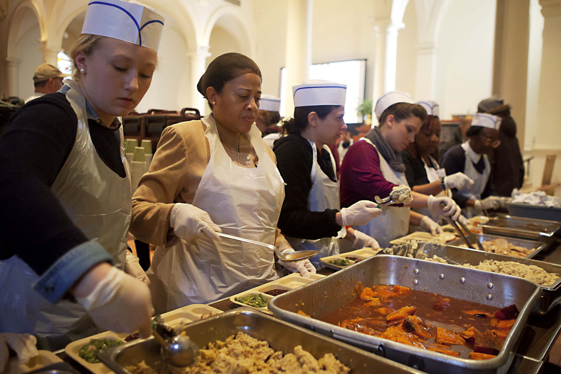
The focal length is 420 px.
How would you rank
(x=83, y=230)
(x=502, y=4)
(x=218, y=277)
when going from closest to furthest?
(x=83, y=230)
(x=218, y=277)
(x=502, y=4)

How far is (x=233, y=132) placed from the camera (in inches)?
74.7

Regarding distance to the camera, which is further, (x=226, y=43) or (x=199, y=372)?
(x=226, y=43)

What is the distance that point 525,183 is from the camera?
8.22m

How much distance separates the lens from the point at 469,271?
5.39 feet

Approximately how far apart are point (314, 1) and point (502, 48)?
9.78 meters

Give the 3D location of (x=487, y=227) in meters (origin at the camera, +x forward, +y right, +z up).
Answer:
(3.07, 1.52, -0.30)

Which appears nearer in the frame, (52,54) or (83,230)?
(83,230)

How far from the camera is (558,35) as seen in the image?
7.62m

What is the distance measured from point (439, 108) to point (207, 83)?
39.8 ft

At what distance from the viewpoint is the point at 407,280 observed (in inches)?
68.1

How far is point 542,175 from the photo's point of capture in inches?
318

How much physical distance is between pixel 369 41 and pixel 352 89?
5.15 feet

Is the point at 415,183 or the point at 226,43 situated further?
the point at 226,43

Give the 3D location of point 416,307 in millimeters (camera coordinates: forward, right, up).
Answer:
(1553, 505, -448)

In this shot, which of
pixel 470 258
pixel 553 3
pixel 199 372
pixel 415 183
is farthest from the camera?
pixel 553 3

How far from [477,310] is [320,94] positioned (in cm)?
151

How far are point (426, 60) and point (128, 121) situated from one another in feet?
34.9

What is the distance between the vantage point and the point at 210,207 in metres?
1.71

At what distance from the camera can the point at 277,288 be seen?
1622 millimetres

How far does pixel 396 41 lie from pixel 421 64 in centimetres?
205

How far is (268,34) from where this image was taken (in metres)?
15.3

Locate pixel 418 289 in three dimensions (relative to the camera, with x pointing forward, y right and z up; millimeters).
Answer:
(1710, 564, -419)
